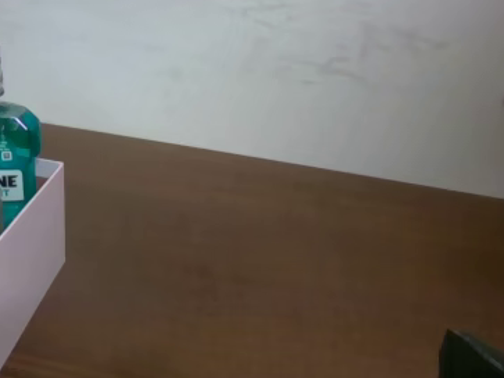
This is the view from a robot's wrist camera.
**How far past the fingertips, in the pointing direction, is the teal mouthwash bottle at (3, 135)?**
20.7 cm

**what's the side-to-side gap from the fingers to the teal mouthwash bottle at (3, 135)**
12.8 cm to the left

